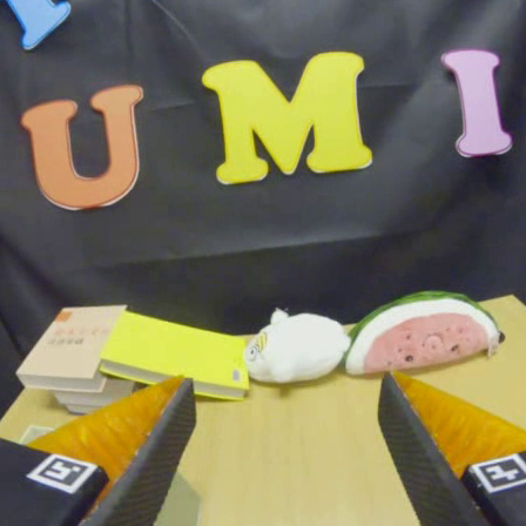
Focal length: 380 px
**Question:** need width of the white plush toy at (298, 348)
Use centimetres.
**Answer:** Around 17.2 centimetres

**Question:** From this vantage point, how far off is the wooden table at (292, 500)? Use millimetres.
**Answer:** Around 348 millimetres

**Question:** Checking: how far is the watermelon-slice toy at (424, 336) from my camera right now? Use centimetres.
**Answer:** Around 57.1 centimetres

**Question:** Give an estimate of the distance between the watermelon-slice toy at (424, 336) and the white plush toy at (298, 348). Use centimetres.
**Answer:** Around 20.9 centimetres

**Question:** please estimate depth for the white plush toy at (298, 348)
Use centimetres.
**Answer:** Around 59.6 centimetres

